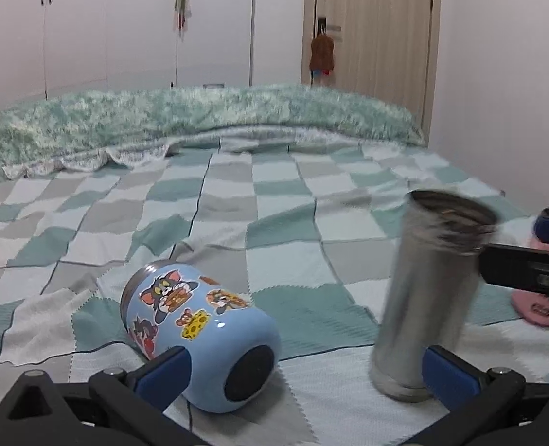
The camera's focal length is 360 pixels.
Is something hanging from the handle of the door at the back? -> Yes, a brown item is hanging there.
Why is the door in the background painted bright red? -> The door isn't red; it is a light wood colour.
The surface at <94, 71> is how far from the light blue cartoon cup at <198, 324>? In cm, please. Format: JSON -> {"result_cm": 218.8}
Can you see whether the point at <164, 130> or the tall steel cup at <431, 295> is farther from the camera? Format: JSON -> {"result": "point at <164, 130>"}
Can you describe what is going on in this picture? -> A gripper with blue pads on its fingers is reaching over a bed with a checked cover. A light blue container with cartoon stickers lies on its side, and a metal cylinder is near the right finger. Behind the bed are white cabinet doors and a wooden door.
